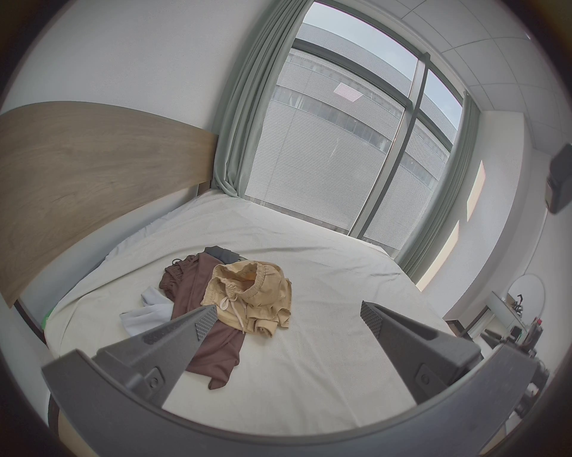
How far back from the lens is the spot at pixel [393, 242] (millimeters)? 1701
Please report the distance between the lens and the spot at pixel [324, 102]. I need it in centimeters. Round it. 118
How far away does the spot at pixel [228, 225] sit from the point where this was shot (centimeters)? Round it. 87
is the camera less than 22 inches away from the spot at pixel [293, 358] yes
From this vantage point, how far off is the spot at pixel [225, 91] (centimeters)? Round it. 92
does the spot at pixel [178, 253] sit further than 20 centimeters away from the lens yes
